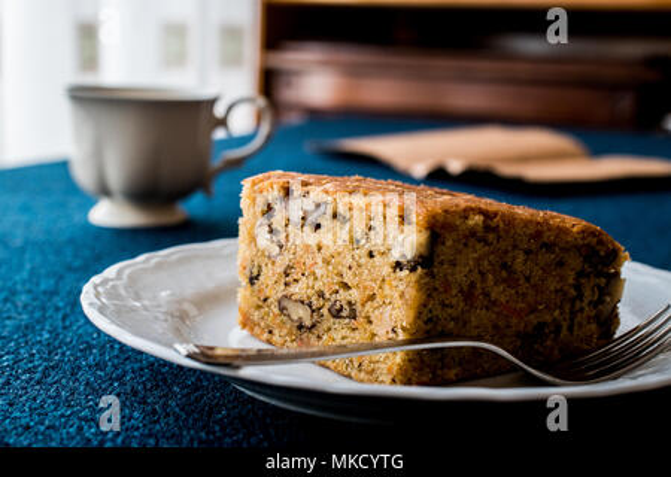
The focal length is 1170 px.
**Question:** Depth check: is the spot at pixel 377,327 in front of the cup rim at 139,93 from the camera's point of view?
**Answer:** Yes.

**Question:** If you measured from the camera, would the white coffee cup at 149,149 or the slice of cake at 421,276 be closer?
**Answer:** Between the white coffee cup at 149,149 and the slice of cake at 421,276, the lens is nearest to the slice of cake.

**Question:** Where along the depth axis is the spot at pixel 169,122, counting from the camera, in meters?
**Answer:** Along the camera's viewing axis, the spot at pixel 169,122 is 0.570 m out.

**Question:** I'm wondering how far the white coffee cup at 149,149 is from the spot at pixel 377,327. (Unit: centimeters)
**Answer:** Between the spot at pixel 377,327 and the white coffee cup at 149,149, the distance is 20.2 cm.

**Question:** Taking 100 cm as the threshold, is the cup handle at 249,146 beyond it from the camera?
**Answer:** No.

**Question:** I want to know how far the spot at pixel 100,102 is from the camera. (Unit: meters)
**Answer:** The spot at pixel 100,102 lies at roughly 0.561 m from the camera.

